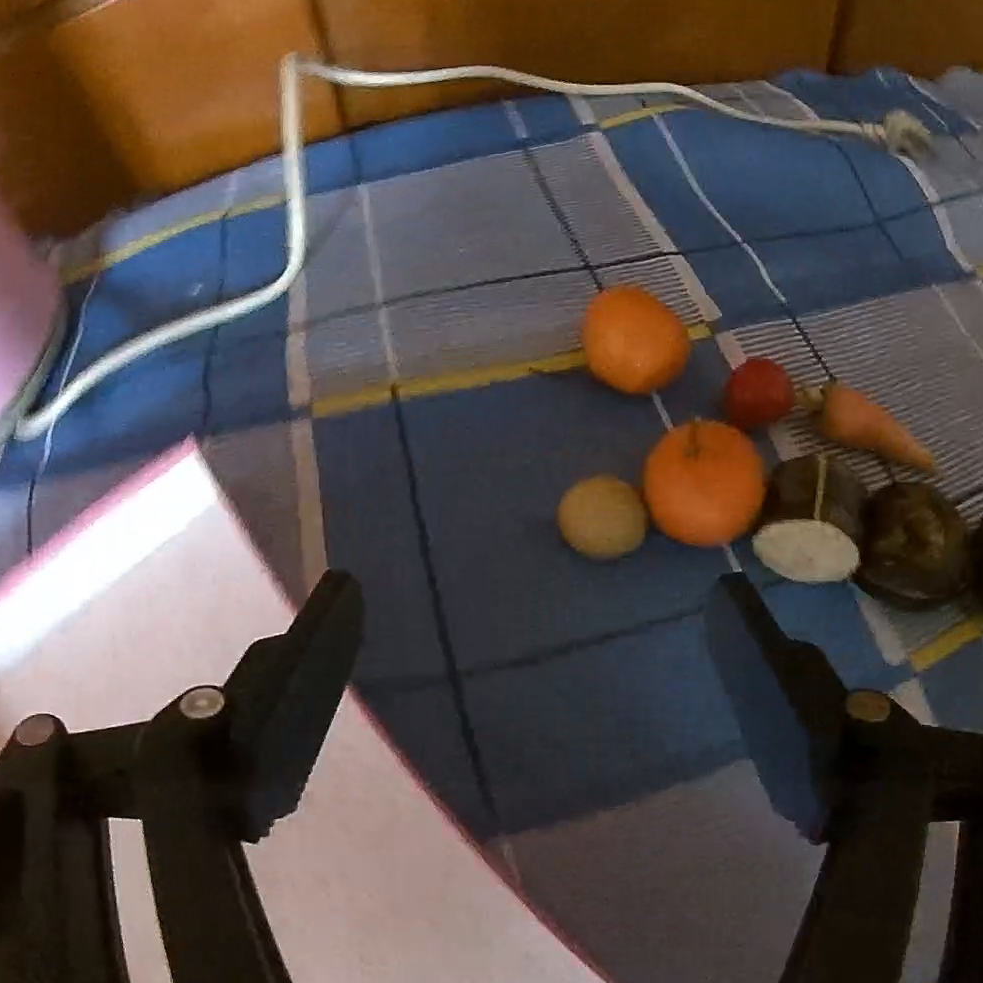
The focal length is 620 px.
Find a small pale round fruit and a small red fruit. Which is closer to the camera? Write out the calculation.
Small pale round fruit: at (601, 515), depth ≈ 18.3 cm
Small red fruit: at (757, 398), depth ≈ 21.2 cm
Compare the depths: 18.3 < 21.2
Closer to the camera: small pale round fruit
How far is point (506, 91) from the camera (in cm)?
35.5
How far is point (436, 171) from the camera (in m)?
0.32
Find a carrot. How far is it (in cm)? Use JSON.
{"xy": [846, 416], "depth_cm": 20.6}
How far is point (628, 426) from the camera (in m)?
0.22
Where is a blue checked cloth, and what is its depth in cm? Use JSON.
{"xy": [396, 425], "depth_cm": 22.3}
